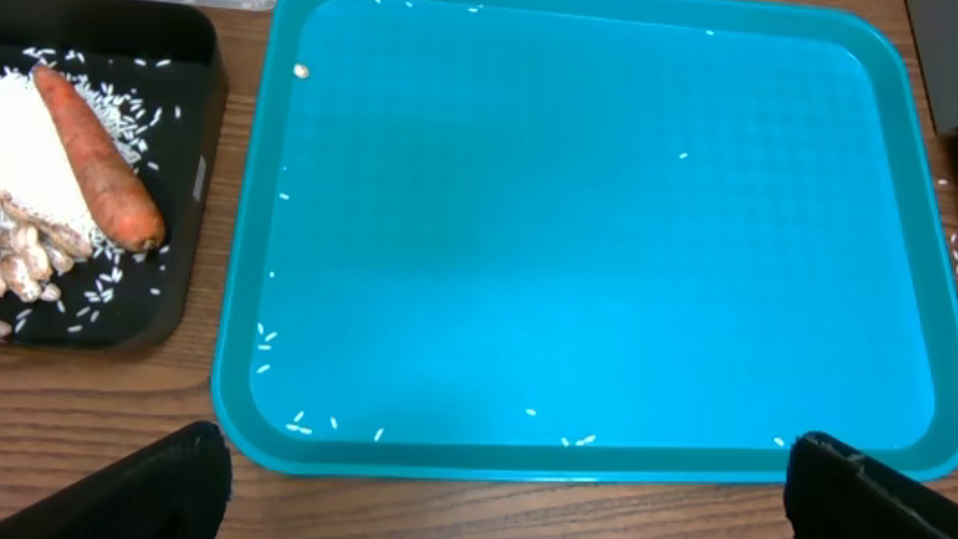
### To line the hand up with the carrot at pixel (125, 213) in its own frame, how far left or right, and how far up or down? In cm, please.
It's 19.3 cm to the left and 4.1 cm down.

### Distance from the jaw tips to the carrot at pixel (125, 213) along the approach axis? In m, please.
Around 0.199 m forward.

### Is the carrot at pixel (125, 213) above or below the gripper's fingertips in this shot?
In the shot, the carrot at pixel (125, 213) is above the gripper's fingertips.

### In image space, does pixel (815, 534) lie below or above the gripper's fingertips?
Pixel (815, 534) appears below the gripper's fingertips in the picture.

